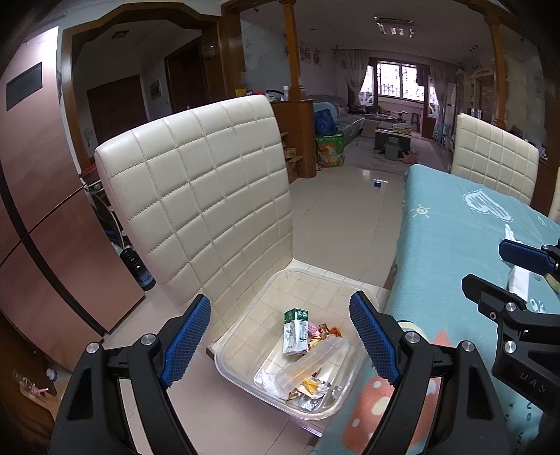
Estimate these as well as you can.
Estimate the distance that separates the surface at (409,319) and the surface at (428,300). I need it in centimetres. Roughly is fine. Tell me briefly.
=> About 4 centimeters apart.
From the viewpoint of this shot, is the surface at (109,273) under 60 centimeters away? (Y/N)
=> N
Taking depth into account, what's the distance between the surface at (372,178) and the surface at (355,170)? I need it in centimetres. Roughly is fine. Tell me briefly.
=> Looks like 28 centimeters.
